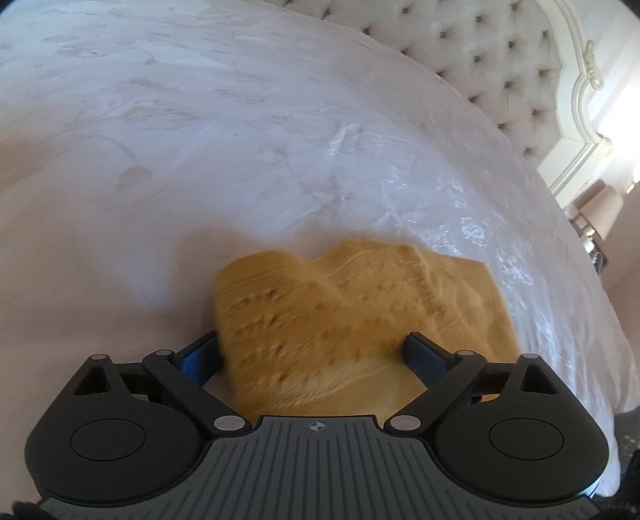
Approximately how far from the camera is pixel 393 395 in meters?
0.119

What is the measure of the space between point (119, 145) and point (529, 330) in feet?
1.441

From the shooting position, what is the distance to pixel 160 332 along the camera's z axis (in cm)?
11.2

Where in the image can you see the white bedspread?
(240,120)

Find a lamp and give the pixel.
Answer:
(600, 204)

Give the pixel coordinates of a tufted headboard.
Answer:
(500, 60)

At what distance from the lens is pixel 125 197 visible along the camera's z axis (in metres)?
0.140

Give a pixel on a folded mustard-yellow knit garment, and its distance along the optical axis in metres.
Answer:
(340, 320), 0.127 metres

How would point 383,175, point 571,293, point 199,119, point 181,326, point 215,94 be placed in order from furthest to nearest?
1. point 571,293
2. point 383,175
3. point 215,94
4. point 199,119
5. point 181,326

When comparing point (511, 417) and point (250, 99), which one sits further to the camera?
point (250, 99)

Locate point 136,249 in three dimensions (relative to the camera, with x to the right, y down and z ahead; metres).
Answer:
(-0.091, -0.009, 0.128)

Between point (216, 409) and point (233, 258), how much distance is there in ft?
0.329

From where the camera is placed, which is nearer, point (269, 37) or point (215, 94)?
point (215, 94)

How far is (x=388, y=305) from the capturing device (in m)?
0.148

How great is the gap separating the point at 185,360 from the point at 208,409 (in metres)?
0.031

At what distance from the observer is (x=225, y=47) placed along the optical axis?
380 mm

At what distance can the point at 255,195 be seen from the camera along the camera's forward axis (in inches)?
7.58

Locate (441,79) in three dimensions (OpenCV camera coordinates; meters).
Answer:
(0.383, -0.577, 0.725)

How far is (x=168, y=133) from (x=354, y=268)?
0.559ft

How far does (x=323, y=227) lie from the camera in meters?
0.208

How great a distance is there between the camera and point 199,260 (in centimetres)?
14.4
